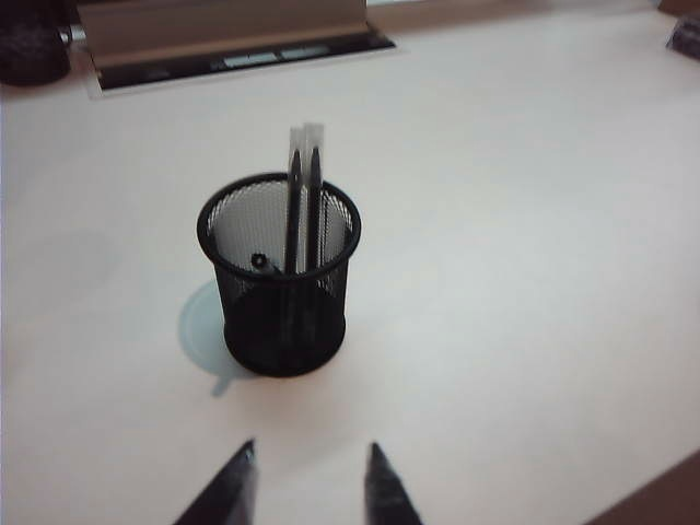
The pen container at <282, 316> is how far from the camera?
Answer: About 28.1 centimetres.
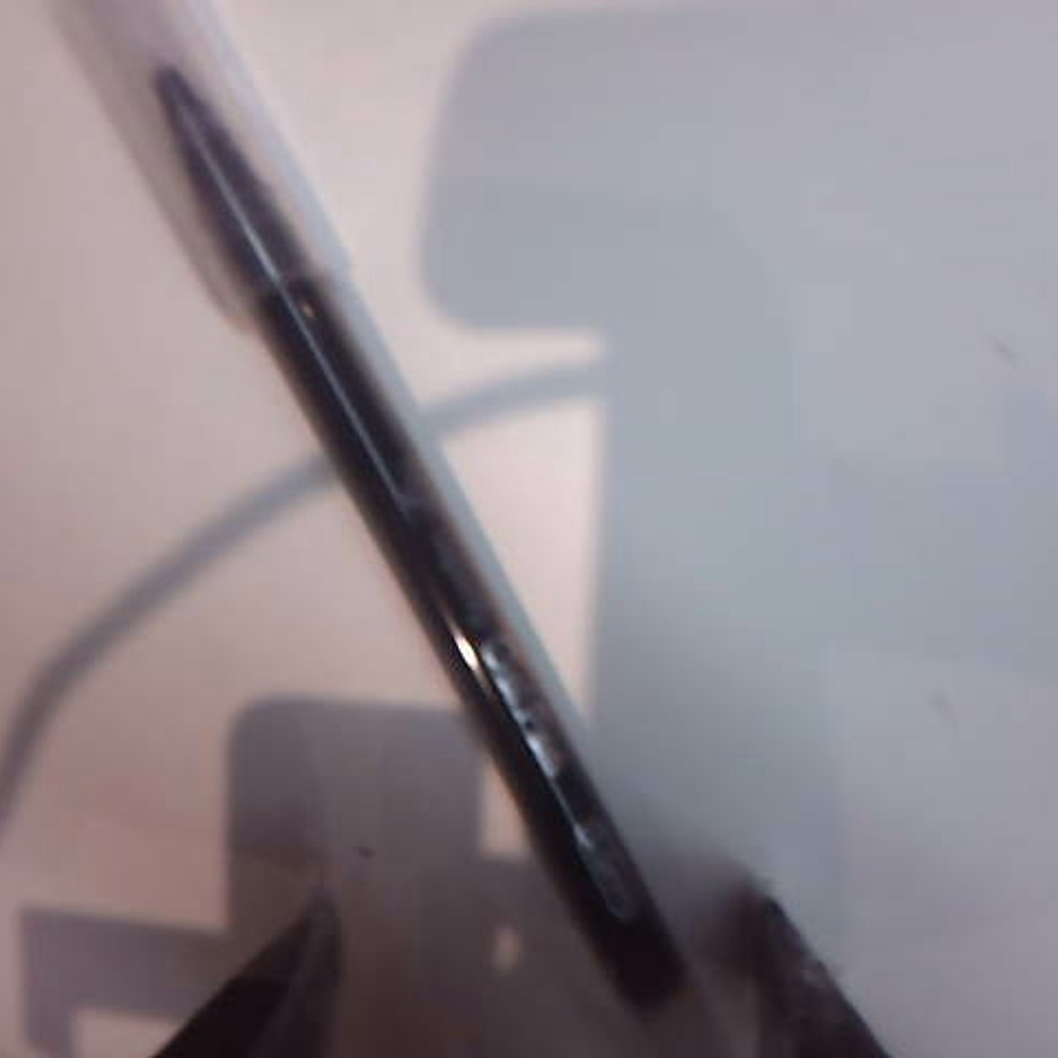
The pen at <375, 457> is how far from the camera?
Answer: About 10.2 centimetres.
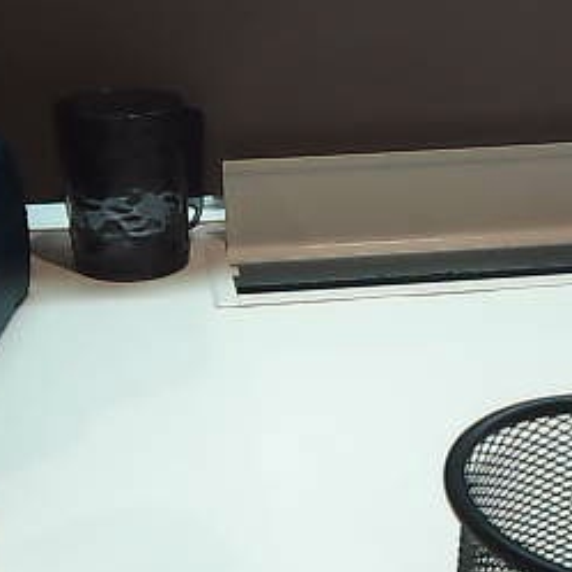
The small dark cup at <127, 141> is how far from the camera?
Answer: About 60.5 centimetres.
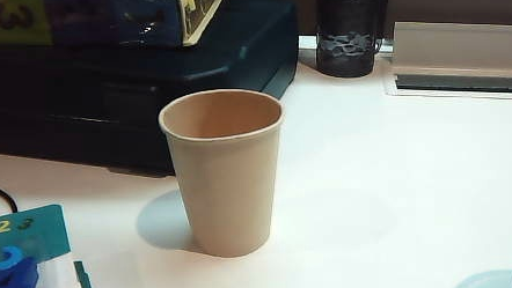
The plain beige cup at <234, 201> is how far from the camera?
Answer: About 32.3 centimetres.
